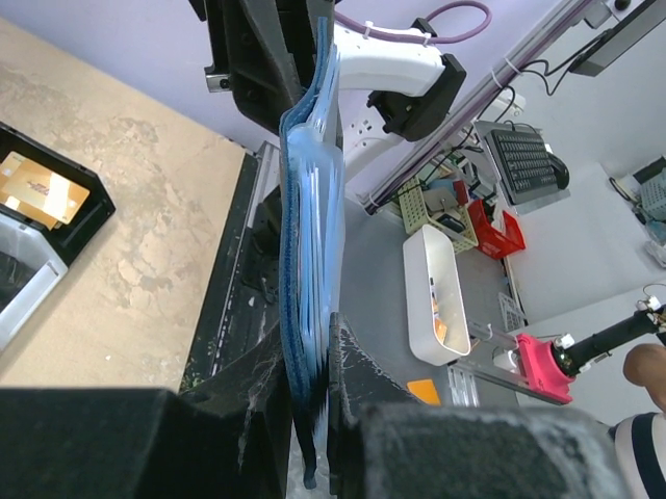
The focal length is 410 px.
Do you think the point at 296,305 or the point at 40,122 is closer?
the point at 296,305

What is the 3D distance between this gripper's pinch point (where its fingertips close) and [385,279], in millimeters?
784

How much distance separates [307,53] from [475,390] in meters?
0.862

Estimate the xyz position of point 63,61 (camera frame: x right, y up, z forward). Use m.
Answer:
(-0.496, 0.346, 0.724)

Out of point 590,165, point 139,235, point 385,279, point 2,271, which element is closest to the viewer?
point 2,271

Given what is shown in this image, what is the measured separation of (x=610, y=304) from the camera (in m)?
2.373

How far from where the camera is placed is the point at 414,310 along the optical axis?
0.877 meters

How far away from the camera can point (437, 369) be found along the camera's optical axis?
33.80 inches

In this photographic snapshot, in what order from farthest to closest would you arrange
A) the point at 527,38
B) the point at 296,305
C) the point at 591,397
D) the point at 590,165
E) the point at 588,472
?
the point at 590,165, the point at 591,397, the point at 527,38, the point at 296,305, the point at 588,472

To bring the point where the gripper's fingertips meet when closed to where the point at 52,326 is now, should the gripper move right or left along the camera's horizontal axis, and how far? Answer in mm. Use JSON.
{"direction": "left", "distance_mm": 344}

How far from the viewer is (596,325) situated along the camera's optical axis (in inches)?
93.72

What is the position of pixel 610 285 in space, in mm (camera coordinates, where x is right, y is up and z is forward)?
(1678, -199, 2470)

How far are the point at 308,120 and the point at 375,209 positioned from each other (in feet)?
3.018

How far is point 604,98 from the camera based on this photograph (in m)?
2.375

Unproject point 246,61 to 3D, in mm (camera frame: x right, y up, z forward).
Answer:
(-51, 105, 221)

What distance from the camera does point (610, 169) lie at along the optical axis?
278.6 centimetres

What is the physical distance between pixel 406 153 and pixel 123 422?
961 millimetres

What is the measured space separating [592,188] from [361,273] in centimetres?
265.3

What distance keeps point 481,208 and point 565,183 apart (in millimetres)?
1943

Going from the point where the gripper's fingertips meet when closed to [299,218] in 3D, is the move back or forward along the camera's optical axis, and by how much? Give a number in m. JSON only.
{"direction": "back", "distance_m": 0.049}

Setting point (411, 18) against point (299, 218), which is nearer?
point (299, 218)

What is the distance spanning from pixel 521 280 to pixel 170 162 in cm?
287.8

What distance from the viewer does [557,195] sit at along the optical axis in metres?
0.943

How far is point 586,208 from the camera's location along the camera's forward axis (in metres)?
2.805

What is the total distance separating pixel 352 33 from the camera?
395mm

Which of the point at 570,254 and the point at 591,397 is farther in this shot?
the point at 570,254

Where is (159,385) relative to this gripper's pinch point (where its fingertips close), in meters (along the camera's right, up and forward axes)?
(-0.228, -0.150, 0.384)
